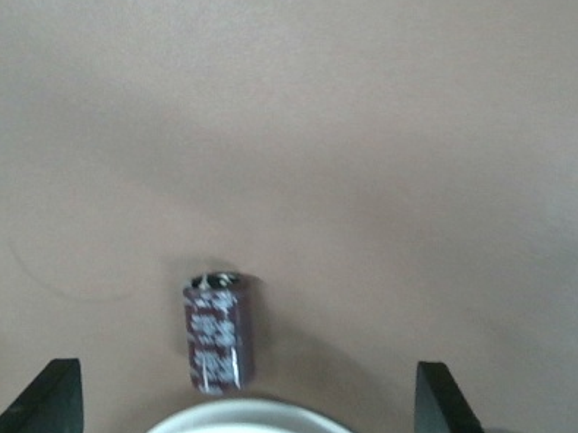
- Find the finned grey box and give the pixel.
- I can't spot any finned grey box.
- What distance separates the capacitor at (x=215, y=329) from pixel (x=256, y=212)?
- about 5.5 cm
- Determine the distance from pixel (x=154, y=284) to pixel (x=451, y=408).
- about 17.8 cm
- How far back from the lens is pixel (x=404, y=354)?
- about 27.2 cm
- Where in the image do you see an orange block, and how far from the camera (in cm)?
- There isn't an orange block in this view.
